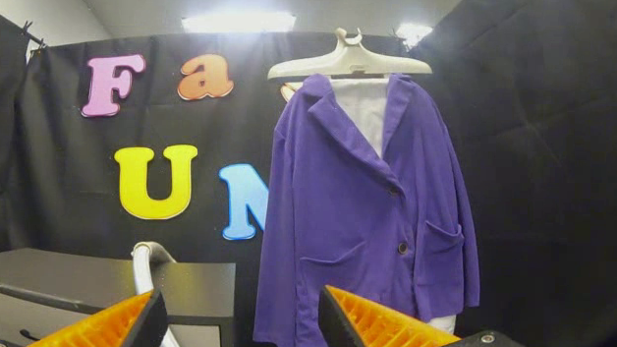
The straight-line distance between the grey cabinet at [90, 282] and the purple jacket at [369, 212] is 19.7 inches.
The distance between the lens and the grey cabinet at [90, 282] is 15.5 inches.
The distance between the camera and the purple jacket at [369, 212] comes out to 23.2 inches.
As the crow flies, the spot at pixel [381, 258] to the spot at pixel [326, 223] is 5.0 inches.
